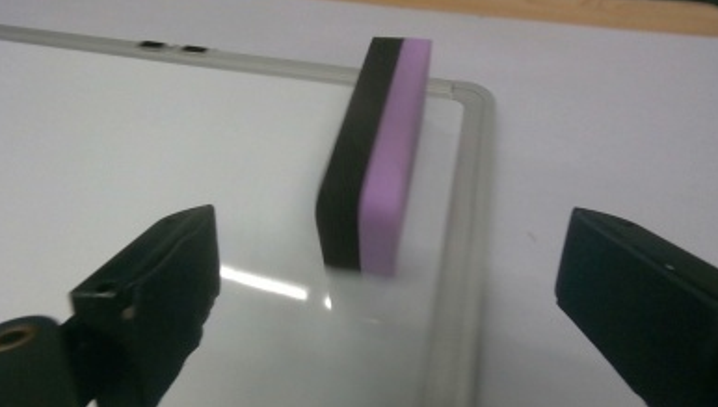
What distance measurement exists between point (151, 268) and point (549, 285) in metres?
0.162

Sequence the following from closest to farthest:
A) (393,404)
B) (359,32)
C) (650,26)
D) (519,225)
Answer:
(393,404)
(519,225)
(359,32)
(650,26)

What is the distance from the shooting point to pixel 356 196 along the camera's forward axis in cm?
14.1

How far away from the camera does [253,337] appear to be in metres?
0.155

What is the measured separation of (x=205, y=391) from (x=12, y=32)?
1.079 feet

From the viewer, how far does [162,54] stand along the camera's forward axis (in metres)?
0.273

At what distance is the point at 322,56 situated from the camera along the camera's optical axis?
0.935ft

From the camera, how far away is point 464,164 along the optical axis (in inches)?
8.17

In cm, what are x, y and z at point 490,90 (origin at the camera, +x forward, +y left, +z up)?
(25.8, -8.3, 7.2)

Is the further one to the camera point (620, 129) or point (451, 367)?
point (620, 129)

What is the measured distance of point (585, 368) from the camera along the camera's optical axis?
0.154 metres

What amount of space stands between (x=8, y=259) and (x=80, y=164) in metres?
0.059

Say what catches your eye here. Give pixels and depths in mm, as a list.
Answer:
- whiteboard (140,142): 224 mm
- black-and-purple eraser (376,151): 145 mm

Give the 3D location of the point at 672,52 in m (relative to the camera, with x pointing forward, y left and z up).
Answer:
(0.280, -0.213, 0.102)

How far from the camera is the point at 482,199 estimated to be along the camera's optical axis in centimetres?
19.2

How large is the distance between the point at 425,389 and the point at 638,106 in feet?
0.705

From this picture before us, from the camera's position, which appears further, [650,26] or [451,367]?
[650,26]

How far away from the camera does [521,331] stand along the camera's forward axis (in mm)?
163
